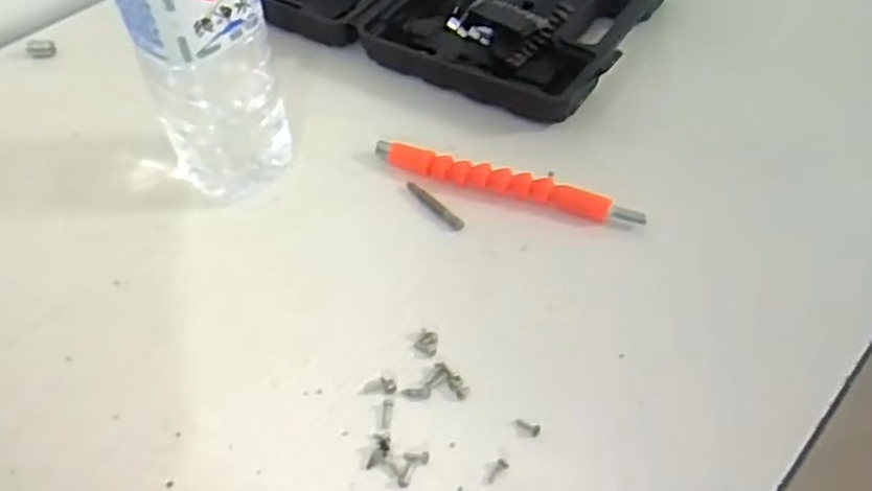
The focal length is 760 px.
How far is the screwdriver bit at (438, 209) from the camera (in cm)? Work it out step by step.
Opposite edges: (406, 183), (462, 228)
True span ~ 4.3 cm
Span in the image = sqrt((462 - 406)**2 + (228 - 183)**2) = 72 px
Distance from the camera = focal length * true span / span in the image = 760 * 4.3 / 72 = 45.4 cm
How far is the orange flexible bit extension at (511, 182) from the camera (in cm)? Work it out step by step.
Opposite edges: (375, 148), (646, 217)
True span ~ 16.9 cm
Span in the image = sqrt((646 - 375)**2 + (217 - 148)**2) = 280 px
Distance from the camera = focal length * true span / span in the image = 760 * 16.9 / 280 = 45.9 cm
